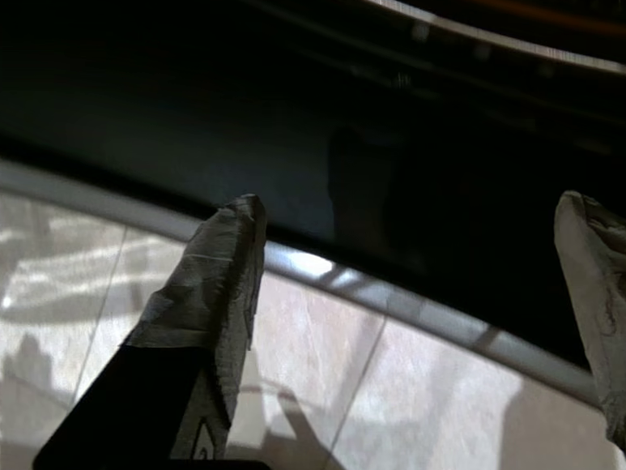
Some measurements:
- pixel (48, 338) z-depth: 71 centimeters
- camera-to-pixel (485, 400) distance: 54 centimeters
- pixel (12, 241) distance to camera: 71 centimeters
